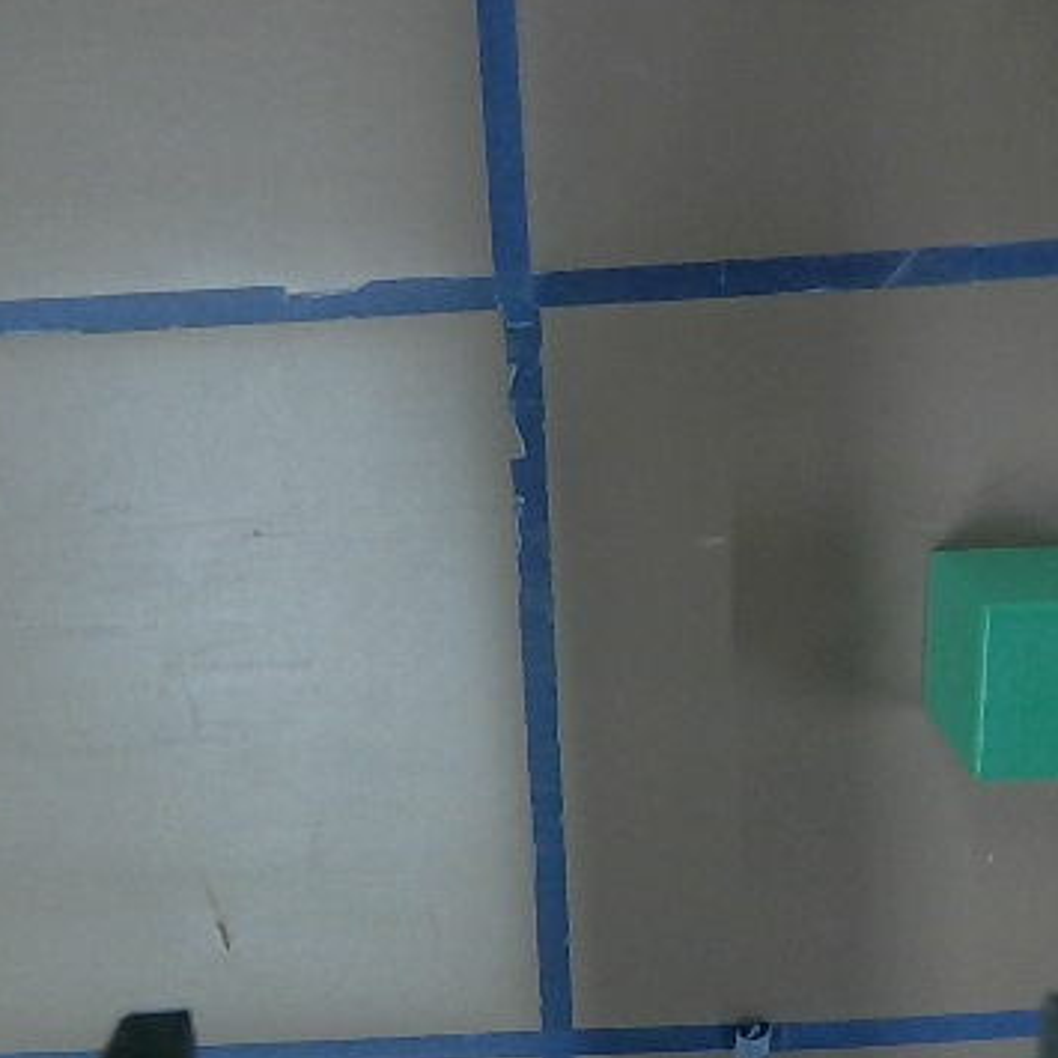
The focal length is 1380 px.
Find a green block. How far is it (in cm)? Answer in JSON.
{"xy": [1050, 639], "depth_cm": 34.9}
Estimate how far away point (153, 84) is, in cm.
36.2
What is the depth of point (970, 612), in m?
0.361
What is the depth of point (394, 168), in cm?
36.7
